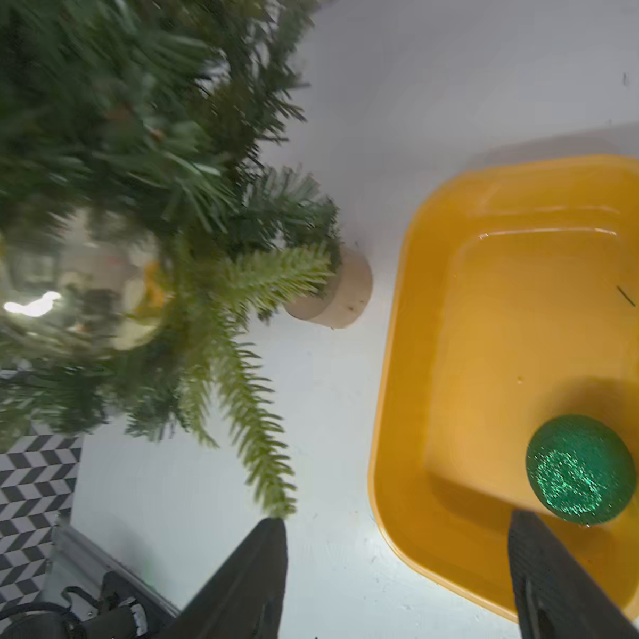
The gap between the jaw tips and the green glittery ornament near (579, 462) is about 0.155 meters.
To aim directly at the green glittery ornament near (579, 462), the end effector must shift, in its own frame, down.
